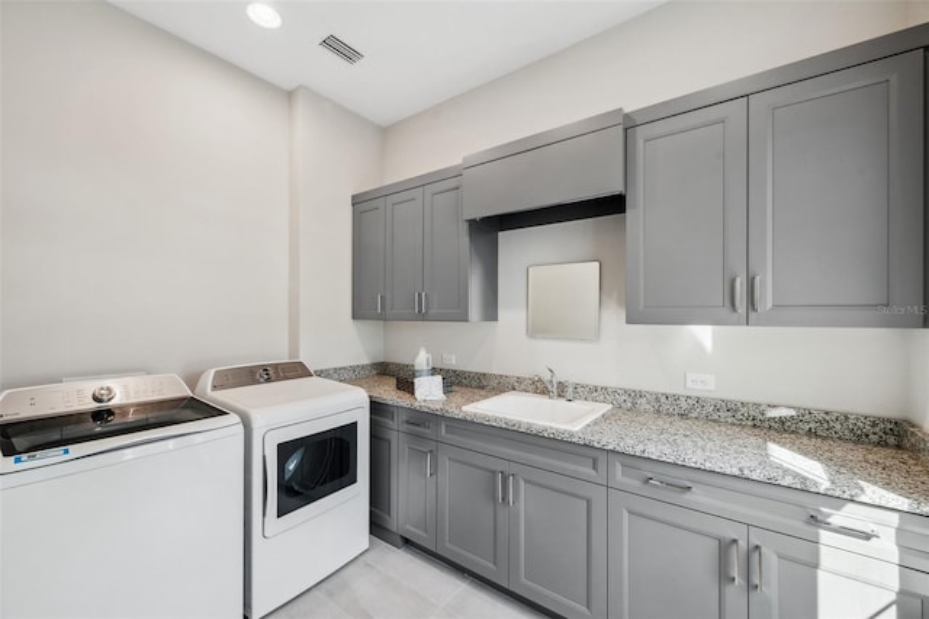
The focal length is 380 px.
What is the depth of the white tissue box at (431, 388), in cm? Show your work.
Edge pixels: (413, 388), (443, 388)
Physical size ~ 18.6 cm
Size in the image = 443 - 413 = 30 px
Depth = focal length * physical size / size in the image = 380 * 18.6 / 30 = 235.6 cm
